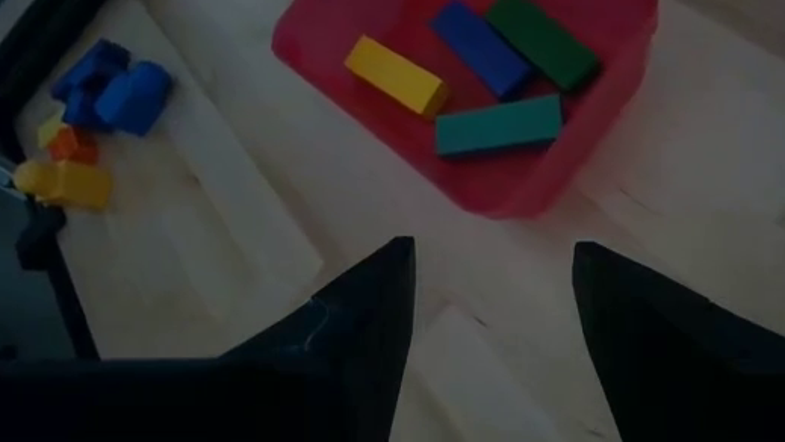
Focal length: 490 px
If the blue block at (460,26) slid into the orange brick at (74,147), which way would the orange brick at (74,147) get knocked from the camera's view, left or right?
(a) right
(b) left
Answer: b
If a robot asked for the leftmost of the blue block at (460,26) and the orange brick at (74,147) picked the blue block at (460,26), did it make a mistake?
(a) no
(b) yes
Answer: b
